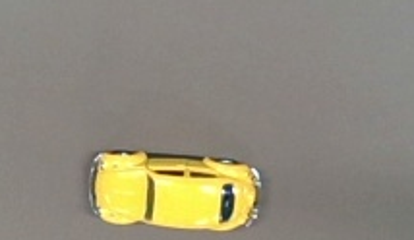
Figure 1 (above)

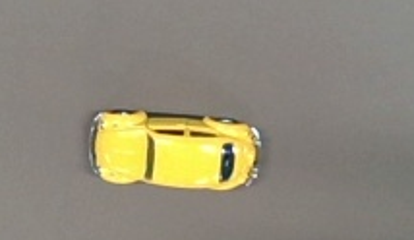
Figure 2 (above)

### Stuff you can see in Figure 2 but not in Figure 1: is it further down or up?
Down

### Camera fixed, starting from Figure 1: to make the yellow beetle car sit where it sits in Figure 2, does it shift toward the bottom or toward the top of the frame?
Toward the top

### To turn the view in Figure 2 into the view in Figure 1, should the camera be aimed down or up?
Up

